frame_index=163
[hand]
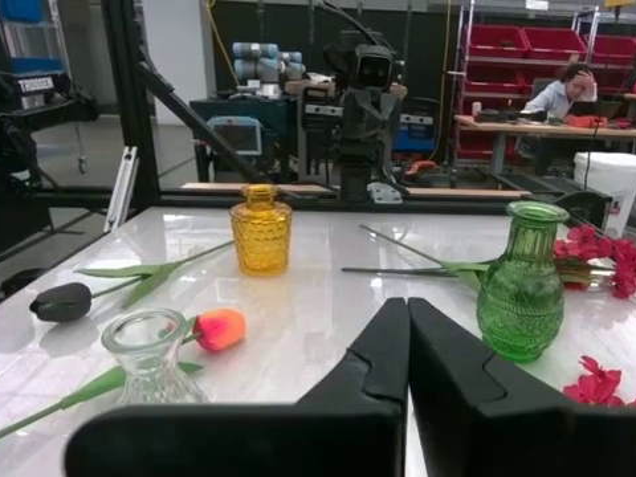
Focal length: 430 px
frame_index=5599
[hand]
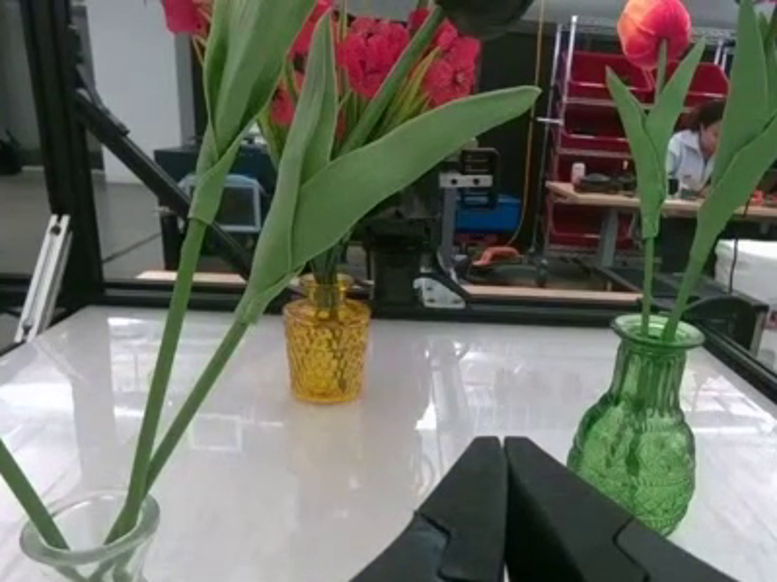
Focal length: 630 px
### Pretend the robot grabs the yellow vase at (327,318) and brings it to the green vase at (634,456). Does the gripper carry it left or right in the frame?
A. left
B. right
B.

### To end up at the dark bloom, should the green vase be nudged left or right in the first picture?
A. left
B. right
A.

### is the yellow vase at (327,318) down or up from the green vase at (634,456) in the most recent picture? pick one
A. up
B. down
A.

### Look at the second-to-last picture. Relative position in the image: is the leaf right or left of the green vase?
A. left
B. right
A.

